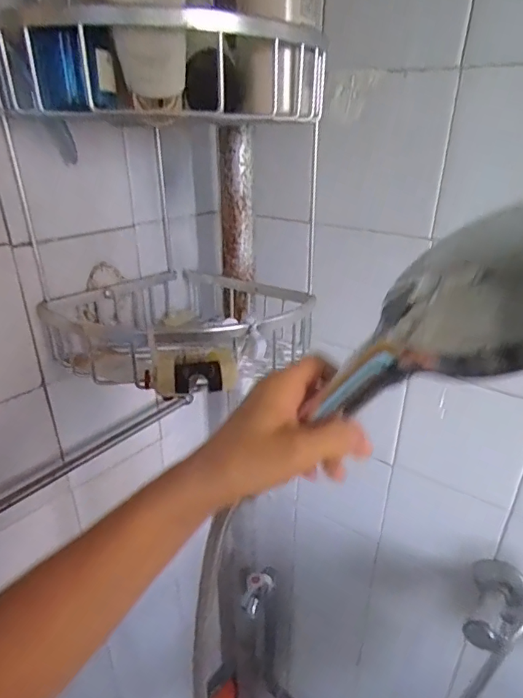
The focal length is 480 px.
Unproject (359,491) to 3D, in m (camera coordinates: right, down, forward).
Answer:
(0.146, 0.213, 0.692)

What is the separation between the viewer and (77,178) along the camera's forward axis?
500 millimetres

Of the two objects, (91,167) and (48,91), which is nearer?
(48,91)

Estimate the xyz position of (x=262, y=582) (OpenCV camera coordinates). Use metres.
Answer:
(0.002, 0.382, 0.748)

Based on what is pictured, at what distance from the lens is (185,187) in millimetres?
616

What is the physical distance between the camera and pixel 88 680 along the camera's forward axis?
0.732 metres

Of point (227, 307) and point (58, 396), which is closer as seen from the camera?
point (58, 396)

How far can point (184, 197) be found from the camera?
619 millimetres

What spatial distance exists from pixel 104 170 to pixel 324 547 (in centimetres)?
63.5

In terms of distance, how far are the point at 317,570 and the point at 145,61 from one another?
75.2 cm

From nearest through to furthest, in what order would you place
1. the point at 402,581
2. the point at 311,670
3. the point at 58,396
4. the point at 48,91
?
the point at 48,91 < the point at 58,396 < the point at 402,581 < the point at 311,670

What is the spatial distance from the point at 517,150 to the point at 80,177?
1.365 ft

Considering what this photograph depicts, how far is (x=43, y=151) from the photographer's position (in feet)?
1.550

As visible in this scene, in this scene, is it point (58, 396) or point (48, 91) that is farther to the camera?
point (58, 396)

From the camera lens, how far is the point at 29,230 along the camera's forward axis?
0.477 metres

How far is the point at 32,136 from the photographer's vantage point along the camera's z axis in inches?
18.21

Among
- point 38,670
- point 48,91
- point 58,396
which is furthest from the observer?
point 58,396

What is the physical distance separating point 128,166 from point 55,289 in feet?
0.521

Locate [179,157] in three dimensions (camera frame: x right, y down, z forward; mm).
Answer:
(-97, -224, 597)

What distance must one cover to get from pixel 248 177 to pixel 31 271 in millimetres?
253

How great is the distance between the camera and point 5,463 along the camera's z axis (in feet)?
1.648

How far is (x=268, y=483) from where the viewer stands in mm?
275

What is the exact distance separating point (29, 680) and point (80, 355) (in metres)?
0.300
